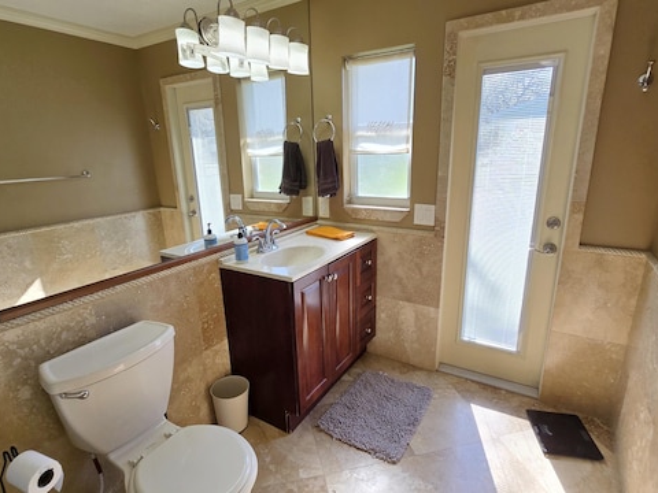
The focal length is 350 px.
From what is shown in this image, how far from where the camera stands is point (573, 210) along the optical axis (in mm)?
1777

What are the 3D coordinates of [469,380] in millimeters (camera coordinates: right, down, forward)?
(905, 862, 2263)

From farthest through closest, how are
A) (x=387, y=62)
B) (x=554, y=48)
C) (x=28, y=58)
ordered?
(x=387, y=62) → (x=554, y=48) → (x=28, y=58)

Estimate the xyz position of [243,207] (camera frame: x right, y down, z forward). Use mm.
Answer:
(-512, -233, 2078)

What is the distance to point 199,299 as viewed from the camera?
5.55ft

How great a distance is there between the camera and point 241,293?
175 centimetres

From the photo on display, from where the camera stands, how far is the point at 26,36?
1.04 metres

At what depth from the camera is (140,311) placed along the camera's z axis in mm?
1440

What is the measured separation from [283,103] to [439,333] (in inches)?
70.3

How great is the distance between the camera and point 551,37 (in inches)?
66.5

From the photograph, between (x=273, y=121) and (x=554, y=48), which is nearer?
(x=554, y=48)

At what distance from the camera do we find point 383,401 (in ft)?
6.81

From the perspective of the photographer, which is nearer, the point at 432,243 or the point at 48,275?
the point at 48,275

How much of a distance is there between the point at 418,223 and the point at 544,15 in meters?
1.17

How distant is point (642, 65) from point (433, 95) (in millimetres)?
886

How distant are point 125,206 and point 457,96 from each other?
174 cm

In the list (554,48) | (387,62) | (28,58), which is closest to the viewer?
(28,58)

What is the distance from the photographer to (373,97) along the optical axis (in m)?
2.15

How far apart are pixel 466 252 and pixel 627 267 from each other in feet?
2.44

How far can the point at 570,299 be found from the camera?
6.16 ft

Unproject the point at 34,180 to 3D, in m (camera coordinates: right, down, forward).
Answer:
(-0.96, -0.22, 1.13)

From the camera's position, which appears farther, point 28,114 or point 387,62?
point 387,62

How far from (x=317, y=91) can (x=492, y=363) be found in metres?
2.08
